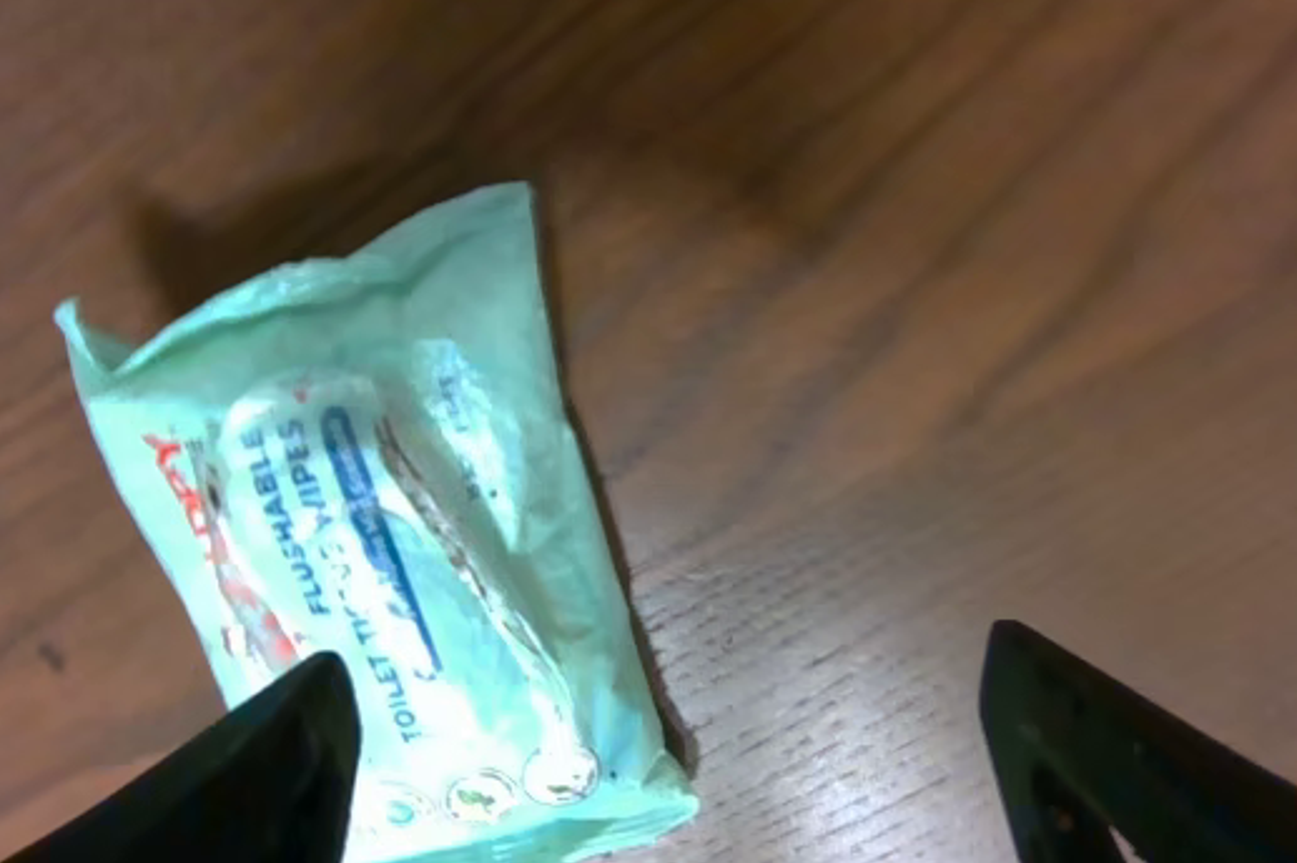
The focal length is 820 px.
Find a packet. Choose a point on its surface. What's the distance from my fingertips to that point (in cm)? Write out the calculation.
Where the fingertips would meet: at (643, 709), depth ≈ 9.5 cm
Packet: at (332, 422), depth ≈ 11.9 cm
Ahead = object depth - fingertip depth = 11.9 - 9.5 = 2.4 cm
Right of the fingertips ≈ -4.6 cm
Down from the fingertips ≈ -3.3 cm
Distance = √(ahead² + right² + down²) = √(2.4² + (-4.6)² + (-3.3)²) = 6.1 cm
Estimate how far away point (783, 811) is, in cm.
17.3
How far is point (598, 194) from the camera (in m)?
0.143
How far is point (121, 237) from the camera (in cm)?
14.5
